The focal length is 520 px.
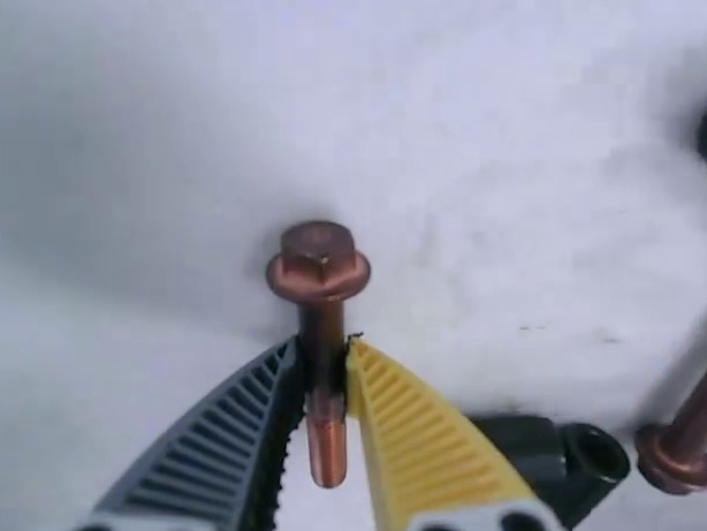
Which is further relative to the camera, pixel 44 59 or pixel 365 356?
pixel 365 356

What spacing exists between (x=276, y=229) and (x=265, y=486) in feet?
0.168

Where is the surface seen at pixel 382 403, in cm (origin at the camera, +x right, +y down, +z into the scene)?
(0.6, 2.8, 10.3)

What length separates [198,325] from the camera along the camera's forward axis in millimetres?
127

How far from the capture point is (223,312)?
0.125 m

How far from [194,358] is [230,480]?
5.4cm

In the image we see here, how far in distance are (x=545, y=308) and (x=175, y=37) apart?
0.097m

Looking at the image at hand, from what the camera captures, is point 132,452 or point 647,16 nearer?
point 647,16

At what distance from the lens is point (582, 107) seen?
9.8cm

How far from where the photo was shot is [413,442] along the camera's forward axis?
94mm

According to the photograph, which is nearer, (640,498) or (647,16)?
(647,16)

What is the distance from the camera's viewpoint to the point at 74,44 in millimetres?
92

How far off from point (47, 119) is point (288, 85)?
0.153ft

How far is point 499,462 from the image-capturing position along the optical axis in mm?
87

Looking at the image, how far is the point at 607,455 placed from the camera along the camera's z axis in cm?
13.9

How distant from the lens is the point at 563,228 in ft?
0.368

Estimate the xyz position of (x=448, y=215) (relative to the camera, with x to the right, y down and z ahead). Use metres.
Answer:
(0.020, -0.011, 0.110)

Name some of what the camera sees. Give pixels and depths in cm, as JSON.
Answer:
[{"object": "copper bolt", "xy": [318, 265], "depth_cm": 10.1}, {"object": "sleeve", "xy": [557, 459], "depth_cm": 13.0}]
